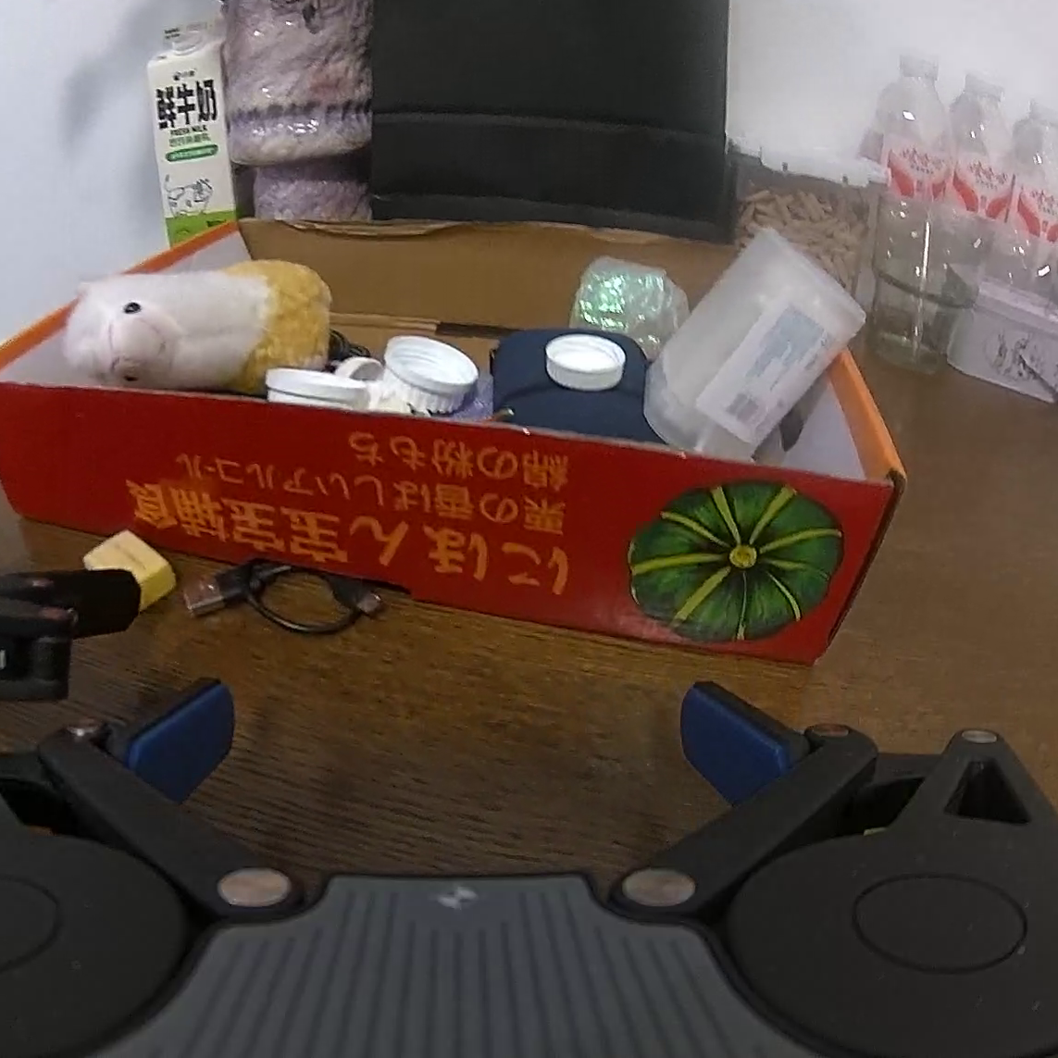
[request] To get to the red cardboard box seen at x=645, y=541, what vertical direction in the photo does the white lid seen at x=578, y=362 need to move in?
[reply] down
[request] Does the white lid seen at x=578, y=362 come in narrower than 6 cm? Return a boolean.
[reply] true
